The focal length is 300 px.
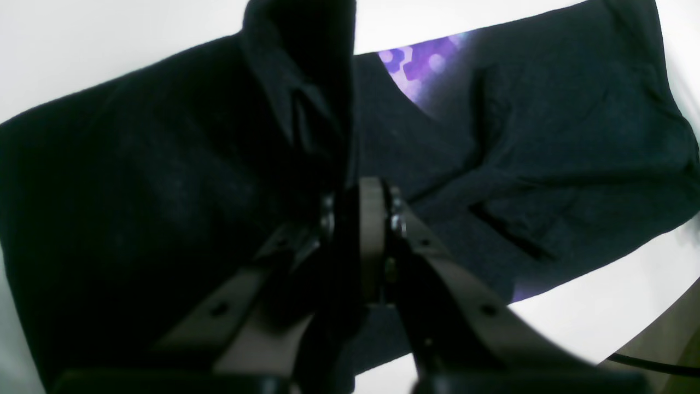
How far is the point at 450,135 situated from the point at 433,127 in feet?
0.040

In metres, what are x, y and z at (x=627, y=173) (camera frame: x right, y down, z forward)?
(0.193, -0.019, 0.209)

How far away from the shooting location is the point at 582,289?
0.198 meters

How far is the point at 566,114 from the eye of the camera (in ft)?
0.686

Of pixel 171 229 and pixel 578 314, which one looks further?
pixel 578 314

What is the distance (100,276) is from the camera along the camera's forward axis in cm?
13.0

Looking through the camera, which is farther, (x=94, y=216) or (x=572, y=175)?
(x=572, y=175)

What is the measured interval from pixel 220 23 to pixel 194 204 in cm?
11.0

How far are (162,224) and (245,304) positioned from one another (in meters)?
0.098

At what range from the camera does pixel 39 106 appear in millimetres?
148

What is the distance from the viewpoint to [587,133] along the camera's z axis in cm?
21.0

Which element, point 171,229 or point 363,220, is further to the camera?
point 171,229

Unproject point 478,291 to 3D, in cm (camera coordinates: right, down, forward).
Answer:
(2.7, 2.1, 6.6)

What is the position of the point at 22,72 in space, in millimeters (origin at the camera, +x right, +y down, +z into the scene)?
(-173, -66, 149)

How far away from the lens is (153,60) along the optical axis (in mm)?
162

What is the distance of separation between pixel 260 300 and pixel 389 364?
125 mm

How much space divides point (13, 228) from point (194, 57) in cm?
11.2

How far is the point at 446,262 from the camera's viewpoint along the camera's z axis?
0.076 meters

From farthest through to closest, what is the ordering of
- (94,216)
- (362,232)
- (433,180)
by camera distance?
(433,180) → (94,216) → (362,232)

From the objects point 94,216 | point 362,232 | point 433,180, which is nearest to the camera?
point 362,232

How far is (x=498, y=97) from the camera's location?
19.2 cm

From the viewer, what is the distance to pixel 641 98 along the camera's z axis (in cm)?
22.8

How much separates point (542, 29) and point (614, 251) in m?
0.167
